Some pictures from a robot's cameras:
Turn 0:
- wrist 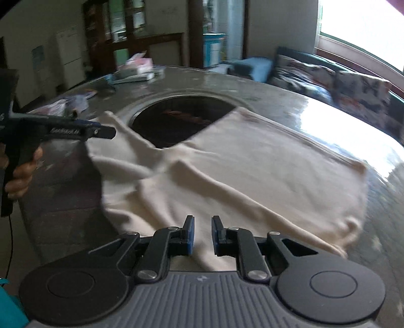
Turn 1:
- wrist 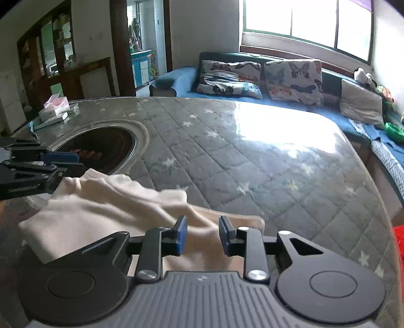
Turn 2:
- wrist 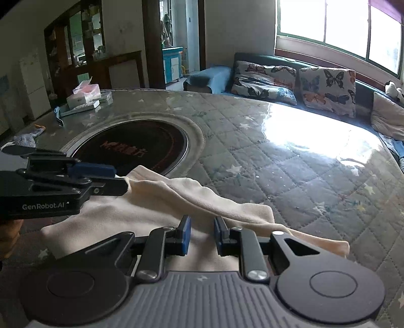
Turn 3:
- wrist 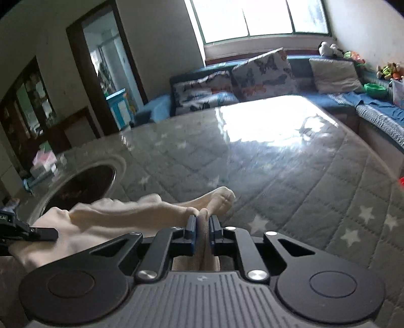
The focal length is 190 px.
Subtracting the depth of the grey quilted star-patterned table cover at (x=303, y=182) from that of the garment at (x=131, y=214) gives -3.0cm.
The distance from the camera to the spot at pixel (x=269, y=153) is 29.1cm.
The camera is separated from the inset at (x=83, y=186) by 38.3cm.
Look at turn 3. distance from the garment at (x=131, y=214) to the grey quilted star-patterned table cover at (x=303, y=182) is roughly 21.3cm
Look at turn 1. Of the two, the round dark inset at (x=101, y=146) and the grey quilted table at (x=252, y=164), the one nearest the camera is the grey quilted table.
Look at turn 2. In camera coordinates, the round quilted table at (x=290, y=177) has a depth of 25.1cm.
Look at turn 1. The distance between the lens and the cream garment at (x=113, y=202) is 18.7cm.
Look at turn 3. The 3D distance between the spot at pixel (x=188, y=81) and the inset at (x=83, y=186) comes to 176.0cm.
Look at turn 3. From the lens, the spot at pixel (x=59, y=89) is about 201.6cm away.
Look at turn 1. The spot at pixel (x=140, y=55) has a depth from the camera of 263.5cm.
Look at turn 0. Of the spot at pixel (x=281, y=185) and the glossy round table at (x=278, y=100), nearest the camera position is the spot at pixel (x=281, y=185).
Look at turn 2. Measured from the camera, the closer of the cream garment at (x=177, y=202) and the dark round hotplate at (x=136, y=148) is the cream garment.
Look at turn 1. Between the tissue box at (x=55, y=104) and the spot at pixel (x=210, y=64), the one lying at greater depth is the spot at pixel (x=210, y=64).
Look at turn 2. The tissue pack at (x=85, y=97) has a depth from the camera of 52.9cm.
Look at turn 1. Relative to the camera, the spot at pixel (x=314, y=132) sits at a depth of 40.4cm.
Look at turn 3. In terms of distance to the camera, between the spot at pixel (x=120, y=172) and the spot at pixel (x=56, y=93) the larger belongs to the spot at pixel (x=56, y=93).
